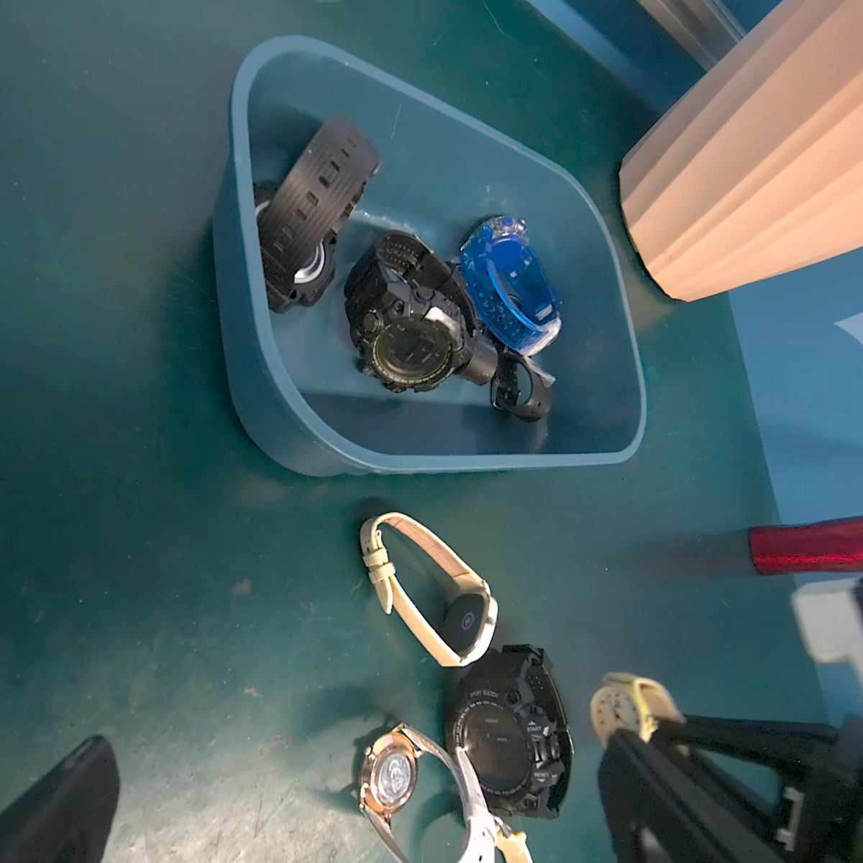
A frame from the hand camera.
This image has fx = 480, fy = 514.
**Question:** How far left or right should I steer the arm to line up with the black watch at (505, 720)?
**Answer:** Right 6.5 cm

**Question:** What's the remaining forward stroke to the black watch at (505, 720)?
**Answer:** 8.1 cm

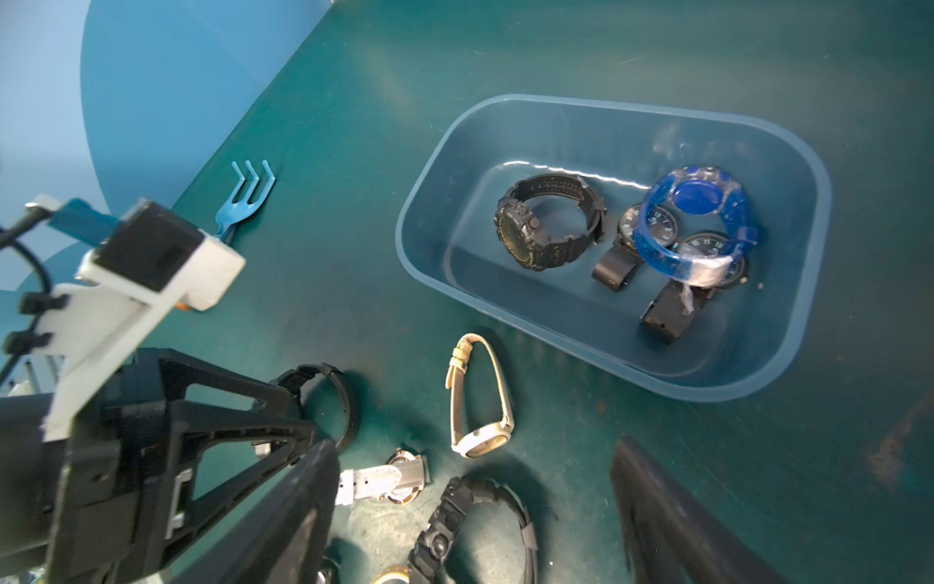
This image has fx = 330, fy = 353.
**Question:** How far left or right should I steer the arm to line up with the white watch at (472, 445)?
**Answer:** Right 0.4 cm

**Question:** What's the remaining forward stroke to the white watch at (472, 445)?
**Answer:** 8.1 cm

